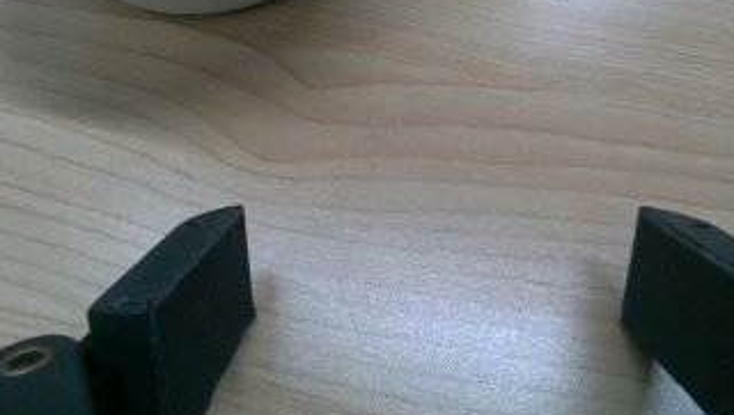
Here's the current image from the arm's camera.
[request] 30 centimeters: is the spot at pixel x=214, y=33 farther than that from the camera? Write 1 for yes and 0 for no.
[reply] 0
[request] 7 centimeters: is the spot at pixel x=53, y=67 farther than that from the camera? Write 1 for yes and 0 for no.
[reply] 1
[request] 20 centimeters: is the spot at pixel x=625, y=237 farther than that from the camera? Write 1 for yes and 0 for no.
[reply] 0
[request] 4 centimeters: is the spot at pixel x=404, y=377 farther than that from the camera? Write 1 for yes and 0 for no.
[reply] 1
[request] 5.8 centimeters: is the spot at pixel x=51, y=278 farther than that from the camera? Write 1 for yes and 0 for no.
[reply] 1
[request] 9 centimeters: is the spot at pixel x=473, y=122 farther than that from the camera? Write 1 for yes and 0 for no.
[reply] 1
